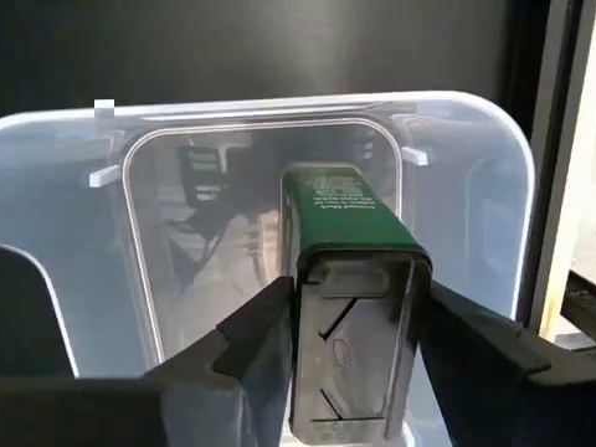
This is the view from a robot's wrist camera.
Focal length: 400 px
The estimated depth of the spot at pixel x=338, y=176 from the camera is 0.14 m.
The estimated depth of the dark tin at x=350, y=292 from the camera is 0.09 m.
The estimated depth of the spot at pixel x=556, y=47 from the camera is 0.15 m.
The estimated depth of the spot at pixel x=34, y=381 from the camera is 0.04 m.
The estimated depth of the spot at pixel x=154, y=72 from the camera is 0.16 m.
The estimated depth of the spot at pixel x=241, y=210 from the camera is 0.18 m.
The distance between the camera and the spot at pixel x=93, y=99 comes out to 0.16 m.
